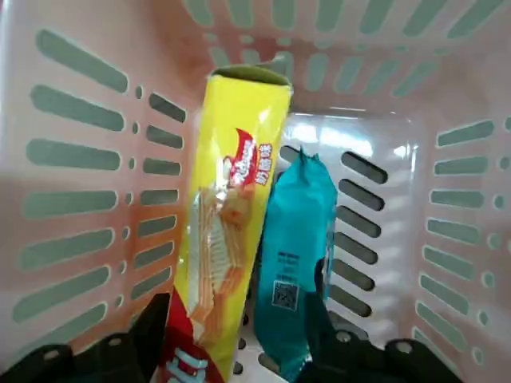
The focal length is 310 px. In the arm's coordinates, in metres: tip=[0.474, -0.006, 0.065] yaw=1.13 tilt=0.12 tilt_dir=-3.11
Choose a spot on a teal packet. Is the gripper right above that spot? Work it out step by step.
Teal packet: at (295, 264)
Spot straight below the gripper: (239, 301)
Gap right in the image ≈ 0.029 m
Gap up in the image ≈ 0.017 m
Image right, in the arm's axes = (cos(yaw), sin(yaw)) = (cos(1.13), sin(1.13)) = (0.427, 0.904)
Image up, in the arm's axes = (-sin(yaw), cos(yaw)) = (-0.904, 0.427)
Move = gap right × image right + gap up × image up = 0.029 × (0.427, 0.904) + 0.017 × (-0.904, 0.427) = (-0.003, 0.033) m
Target = tip + move = (0.474, -0.006) + (-0.003, 0.033) = (0.471, 0.027) m
Length of the move = √((-0.003)² + 0.033²) = 0.033 m
Lined up (within 0.02 m)? 0.033 ≥ 0.02, so no
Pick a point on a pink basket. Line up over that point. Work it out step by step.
Pink basket: at (73, 159)
Spot straight below the gripper: (239, 301)
Gap right in the image ≈ -0.049 m
Gap up in the image ≈ 0.067 m
Image right, in the arm's axes = (cos(yaw), sin(yaw)) = (cos(1.13), sin(1.13)) = (0.427, 0.904)
Image up, in the arm's axes = (-sin(yaw), cos(yaw)) = (-0.904, 0.427)
Move = gap right × image right + gap up × image up = -0.049 × (0.427, 0.904) + 0.067 × (-0.904, 0.427) = (-0.081, -0.016) m
Target = tip + move = (0.474, -0.006) + (-0.081, -0.016) = (0.393, -0.022) m
Length of the move = √((-0.081)² + (-0.016)²) = 0.083 m
Already lined up (within 0.02 m)? 0.083 ≥ 0.02, so no
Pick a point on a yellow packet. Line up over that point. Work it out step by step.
Yellow packet: at (227, 231)
Spot straight below the gripper: (239, 301)
Gap right in the image ≈ 0.001 m
Gap up in the image ≈ 0.040 m
Image right, in the arm's axes = (cos(yaw), sin(yaw)) = (cos(1.13), sin(1.13)) = (0.427, 0.904)
Image up, in the arm's axes = (-sin(yaw), cos(yaw)) = (-0.904, 0.427)
Move = gap right × image right + gap up × image up = 0.001 × (0.427, 0.904) + 0.040 × (-0.904, 0.427) = (-0.036, 0.018) m
Target = tip + move = (0.474, -0.006) + (-0.036, 0.018) = (0.438, 0.012) m
Length of the move = √((-0.036)² + 0.018²) = 0.040 m
Already lined up (within 0.02 m)? 0.040 ≥ 0.02, so no
